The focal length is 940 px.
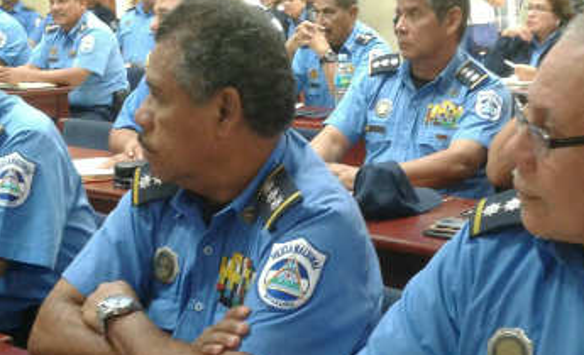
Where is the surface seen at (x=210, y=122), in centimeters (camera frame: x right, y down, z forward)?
(-14, -10, 166)

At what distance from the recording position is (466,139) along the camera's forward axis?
346 cm

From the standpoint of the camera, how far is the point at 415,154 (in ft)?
12.2

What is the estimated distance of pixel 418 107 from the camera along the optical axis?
3728 mm

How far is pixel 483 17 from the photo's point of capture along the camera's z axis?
9.16m

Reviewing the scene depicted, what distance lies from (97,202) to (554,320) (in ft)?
6.96

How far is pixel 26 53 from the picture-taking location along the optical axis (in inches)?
320

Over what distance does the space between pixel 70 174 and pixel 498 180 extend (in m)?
1.28

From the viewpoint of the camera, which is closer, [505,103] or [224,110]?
[224,110]

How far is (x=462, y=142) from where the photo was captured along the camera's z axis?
11.3 feet

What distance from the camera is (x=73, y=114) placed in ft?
20.9

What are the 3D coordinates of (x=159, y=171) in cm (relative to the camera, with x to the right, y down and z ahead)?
(-24, -1, 170)

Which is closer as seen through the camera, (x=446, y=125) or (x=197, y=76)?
(x=197, y=76)

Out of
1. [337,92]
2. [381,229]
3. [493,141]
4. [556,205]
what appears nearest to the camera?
[556,205]

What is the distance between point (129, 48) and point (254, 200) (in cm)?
779

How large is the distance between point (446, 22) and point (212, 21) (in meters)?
2.18

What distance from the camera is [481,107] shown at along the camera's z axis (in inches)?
139

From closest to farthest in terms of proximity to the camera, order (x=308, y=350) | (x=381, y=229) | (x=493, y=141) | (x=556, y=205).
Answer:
(x=556, y=205), (x=308, y=350), (x=381, y=229), (x=493, y=141)

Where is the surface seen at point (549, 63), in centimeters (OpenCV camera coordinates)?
(32, -14, 115)

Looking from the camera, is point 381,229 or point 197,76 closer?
point 197,76

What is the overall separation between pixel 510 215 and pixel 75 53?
18.3ft

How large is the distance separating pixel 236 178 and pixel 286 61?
23cm

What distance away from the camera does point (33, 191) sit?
2.11m
